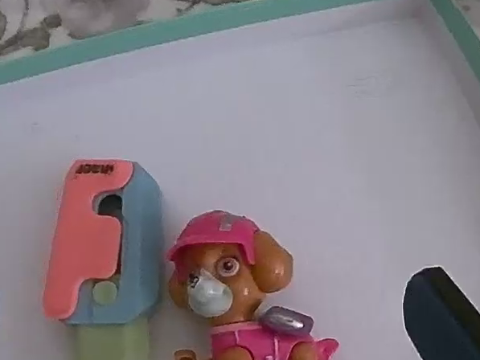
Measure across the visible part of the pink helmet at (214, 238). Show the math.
Real size ≈ 2.8 cm
Endpoints: (173, 243), (254, 235)
Size in the image = √((254 − 173)² + (243 − 235)²) = 81 px
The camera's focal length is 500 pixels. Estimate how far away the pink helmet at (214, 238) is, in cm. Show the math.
Depth = focal length × real size / size in the image = 500 × 2.8 / 81 = 17.3 cm
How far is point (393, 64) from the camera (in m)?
0.236
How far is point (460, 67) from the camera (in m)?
0.222
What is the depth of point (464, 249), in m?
0.183
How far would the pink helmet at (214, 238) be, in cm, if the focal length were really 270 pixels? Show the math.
Depth = focal length × real size / size in the image = 270 × 2.8 / 81 = 9.3 cm
